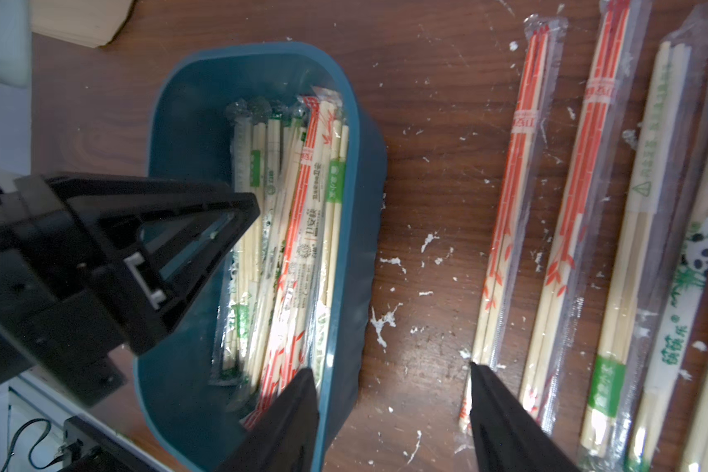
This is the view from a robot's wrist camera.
Query: From where the fingers are now, what move reaches the teal storage box at x=220, y=76? Give all three directions. Give it in mm.
Result: 110 mm left, 88 mm up, 142 mm forward.
